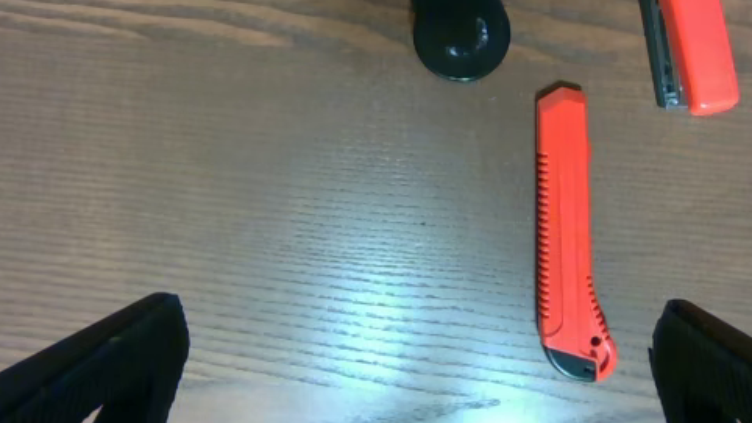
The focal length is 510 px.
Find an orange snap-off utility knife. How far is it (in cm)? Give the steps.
Location: (578, 341)
Edges: (548, 94), (583, 379)
Size in pixels = √((583 − 548)² + (379 − 94)²) = 287 px
Real size ≈ 14.5 cm
Depth = focal length × real size ÷ size in pixels = 510 × 14.5 ÷ 287 = 25.8 cm
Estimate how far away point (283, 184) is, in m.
0.267
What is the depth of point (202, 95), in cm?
26.4
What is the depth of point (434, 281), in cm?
26.8
